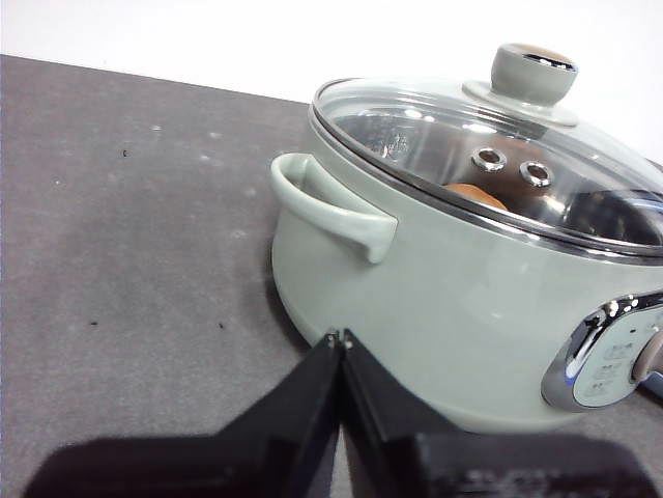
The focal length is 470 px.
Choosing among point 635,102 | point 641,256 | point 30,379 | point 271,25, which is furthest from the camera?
point 635,102

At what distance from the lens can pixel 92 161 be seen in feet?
1.440

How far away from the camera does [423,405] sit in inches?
3.51

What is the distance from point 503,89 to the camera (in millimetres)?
264

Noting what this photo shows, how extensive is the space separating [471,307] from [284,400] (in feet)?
0.496

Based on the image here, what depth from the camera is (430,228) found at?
214 millimetres

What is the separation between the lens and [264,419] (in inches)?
3.28

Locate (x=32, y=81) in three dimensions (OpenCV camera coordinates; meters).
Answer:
(-0.367, -0.201, 0.564)

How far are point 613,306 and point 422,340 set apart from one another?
3.58 inches

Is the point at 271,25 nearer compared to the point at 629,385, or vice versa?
the point at 629,385

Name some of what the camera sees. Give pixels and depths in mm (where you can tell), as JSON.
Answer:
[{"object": "brown-orange potato", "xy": [477, 197]}, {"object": "steamer", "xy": [434, 311], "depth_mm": 229}]

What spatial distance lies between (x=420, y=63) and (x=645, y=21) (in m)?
0.465

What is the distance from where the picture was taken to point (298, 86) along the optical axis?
774 millimetres

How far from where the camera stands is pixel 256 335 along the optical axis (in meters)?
0.306

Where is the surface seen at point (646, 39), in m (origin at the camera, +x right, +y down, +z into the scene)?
(0.599, -0.408, 0.915)

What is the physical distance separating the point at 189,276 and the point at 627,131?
1.063m

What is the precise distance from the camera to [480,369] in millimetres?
236

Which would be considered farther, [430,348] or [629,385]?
[629,385]
